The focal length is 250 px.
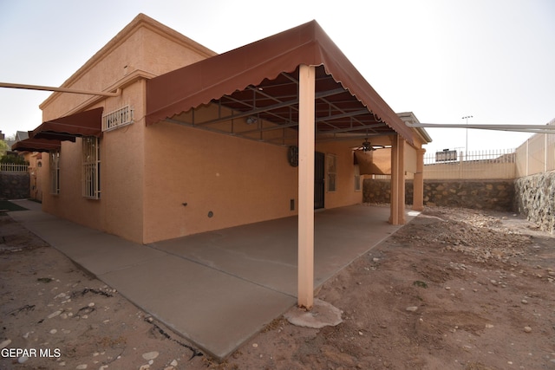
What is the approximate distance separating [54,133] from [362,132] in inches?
315

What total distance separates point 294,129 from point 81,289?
22.9ft

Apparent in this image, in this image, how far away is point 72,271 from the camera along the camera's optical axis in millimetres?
3600

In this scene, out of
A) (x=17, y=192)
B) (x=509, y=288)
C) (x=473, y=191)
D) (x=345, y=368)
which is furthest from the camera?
(x=17, y=192)

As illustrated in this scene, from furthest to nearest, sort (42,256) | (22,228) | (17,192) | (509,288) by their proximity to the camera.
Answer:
1. (17,192)
2. (22,228)
3. (42,256)
4. (509,288)

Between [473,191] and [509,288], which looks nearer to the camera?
[509,288]

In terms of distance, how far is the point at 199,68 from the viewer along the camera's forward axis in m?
3.32

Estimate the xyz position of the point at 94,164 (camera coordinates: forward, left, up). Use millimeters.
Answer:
(6289, 4609, 525)

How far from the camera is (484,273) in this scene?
11.8ft

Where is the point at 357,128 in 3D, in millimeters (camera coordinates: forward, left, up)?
(6512, -2097, 1474)

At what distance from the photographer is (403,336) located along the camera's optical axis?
2145 millimetres

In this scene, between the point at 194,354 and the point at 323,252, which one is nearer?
the point at 194,354

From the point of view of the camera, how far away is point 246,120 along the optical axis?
6.74 m

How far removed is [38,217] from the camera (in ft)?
27.0

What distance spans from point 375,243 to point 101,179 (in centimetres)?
639

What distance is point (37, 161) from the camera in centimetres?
1430

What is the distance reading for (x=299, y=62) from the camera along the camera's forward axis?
2387 millimetres

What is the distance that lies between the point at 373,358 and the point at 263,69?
2735mm

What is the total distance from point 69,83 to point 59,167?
2.83 m

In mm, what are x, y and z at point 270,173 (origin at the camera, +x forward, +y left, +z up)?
(7848, 232, 355)

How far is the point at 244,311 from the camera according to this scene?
239 cm

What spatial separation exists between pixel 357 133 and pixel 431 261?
503 cm

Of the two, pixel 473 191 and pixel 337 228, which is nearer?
pixel 337 228
